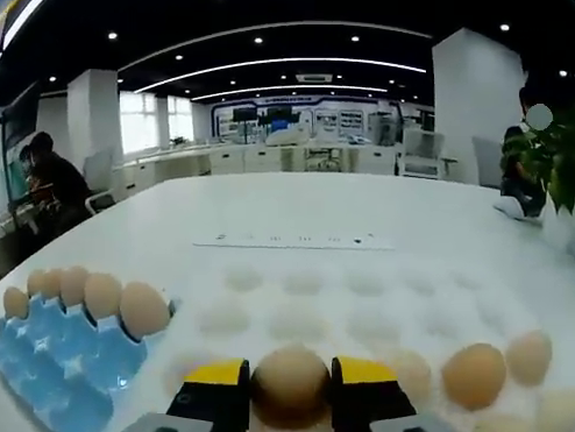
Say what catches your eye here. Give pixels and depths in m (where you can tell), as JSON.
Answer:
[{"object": "brown egg", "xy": [291, 384], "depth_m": 0.084}, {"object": "blue egg tray", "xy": [58, 353]}, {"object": "white tray", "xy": [378, 306], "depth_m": 0.165}]

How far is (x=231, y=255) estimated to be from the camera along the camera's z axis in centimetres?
31.1

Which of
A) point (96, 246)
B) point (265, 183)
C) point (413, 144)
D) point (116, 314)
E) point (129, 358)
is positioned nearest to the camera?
point (129, 358)

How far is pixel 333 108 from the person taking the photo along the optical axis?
229.37 inches

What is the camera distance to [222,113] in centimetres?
620.4

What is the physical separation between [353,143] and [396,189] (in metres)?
2.340

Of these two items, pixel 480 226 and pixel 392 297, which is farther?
pixel 480 226

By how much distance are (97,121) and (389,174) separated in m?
4.329

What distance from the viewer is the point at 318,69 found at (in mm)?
5289

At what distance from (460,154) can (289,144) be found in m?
2.229

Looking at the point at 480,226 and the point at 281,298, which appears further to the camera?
the point at 480,226

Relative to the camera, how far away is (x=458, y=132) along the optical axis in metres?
2.567

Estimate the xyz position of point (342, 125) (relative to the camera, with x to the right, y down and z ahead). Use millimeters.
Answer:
(1396, -2363, 5922)

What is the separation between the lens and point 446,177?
8.598 feet

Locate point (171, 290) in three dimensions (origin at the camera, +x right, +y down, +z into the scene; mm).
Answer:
(-128, 78, 239)

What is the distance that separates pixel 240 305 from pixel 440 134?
289.7 cm

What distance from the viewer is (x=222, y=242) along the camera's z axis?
35.0cm

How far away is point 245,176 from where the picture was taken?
88.2 cm
